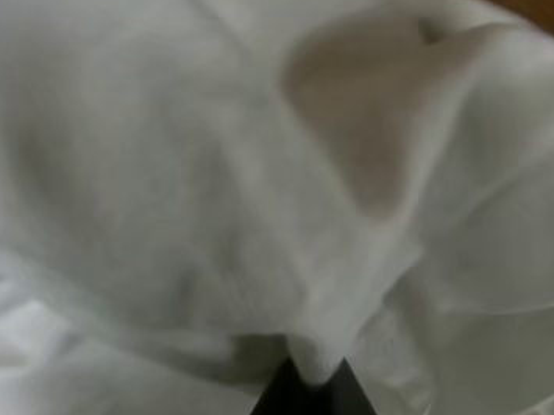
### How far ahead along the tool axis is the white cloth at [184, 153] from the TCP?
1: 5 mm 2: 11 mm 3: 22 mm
3: 22 mm

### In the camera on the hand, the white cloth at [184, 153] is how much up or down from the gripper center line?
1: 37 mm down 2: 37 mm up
2: 37 mm up

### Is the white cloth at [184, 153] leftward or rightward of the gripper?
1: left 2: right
1: left

